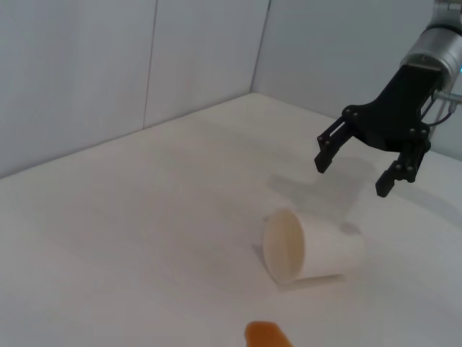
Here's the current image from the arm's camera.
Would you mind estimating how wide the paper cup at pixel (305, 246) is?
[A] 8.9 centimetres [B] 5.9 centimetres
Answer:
B
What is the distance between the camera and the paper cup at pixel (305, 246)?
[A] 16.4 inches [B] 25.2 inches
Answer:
A
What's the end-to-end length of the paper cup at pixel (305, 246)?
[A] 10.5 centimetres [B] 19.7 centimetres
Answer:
A
